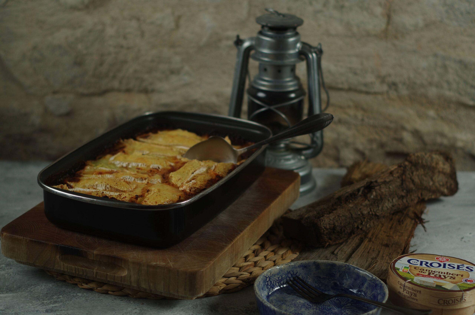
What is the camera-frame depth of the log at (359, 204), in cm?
147.2
